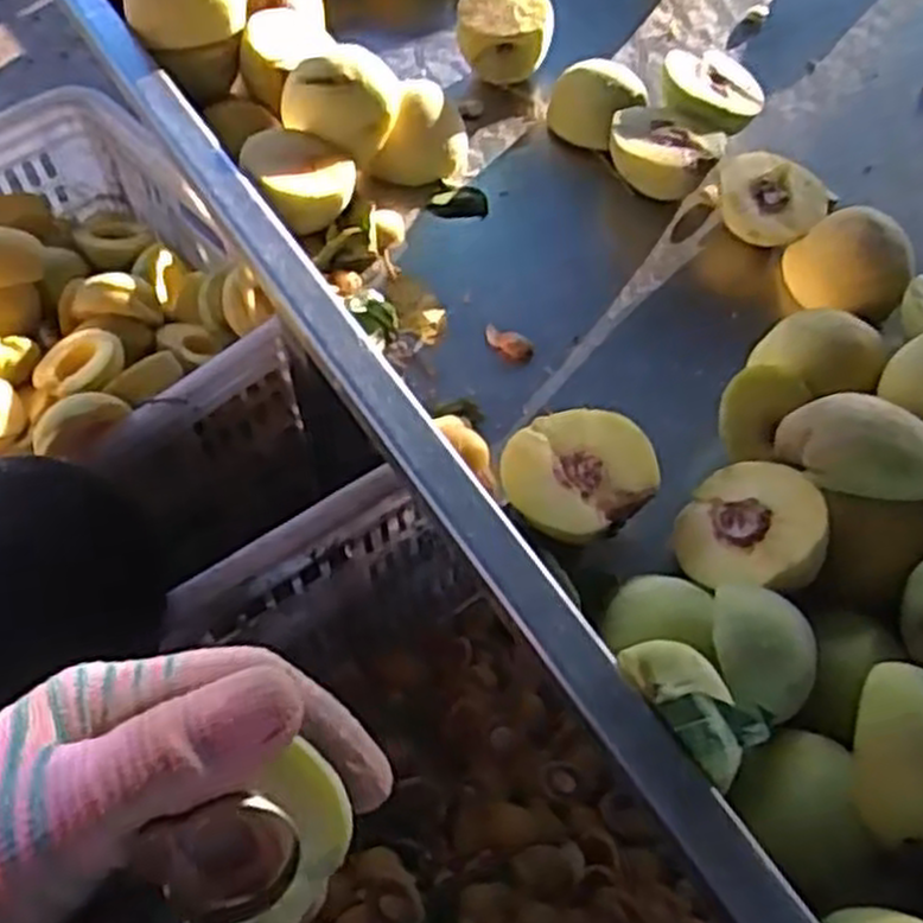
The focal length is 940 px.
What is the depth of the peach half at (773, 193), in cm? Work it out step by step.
Endpoints: (718, 199), (830, 199)
Actual size ≈ 6.3 cm
Apparent size = 830 - 718 = 112 px
Depth = focal length * actual size / apparent size = 940 * 6.3 / 112 = 52.9 cm
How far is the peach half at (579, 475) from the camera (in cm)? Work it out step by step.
Endpoints: (498, 475), (660, 475)
Actual size ≈ 7.2 cm
Apparent size = 660 - 498 = 162 px
Depth = focal length * actual size / apparent size = 940 * 7.2 / 162 = 41.8 cm
